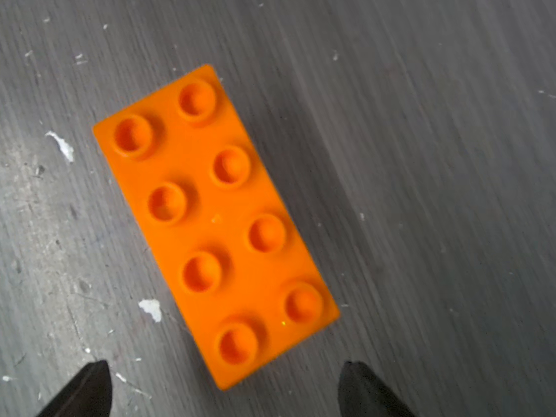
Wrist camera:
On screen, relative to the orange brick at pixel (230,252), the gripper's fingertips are lower.
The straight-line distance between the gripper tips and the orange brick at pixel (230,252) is 0.04 meters.
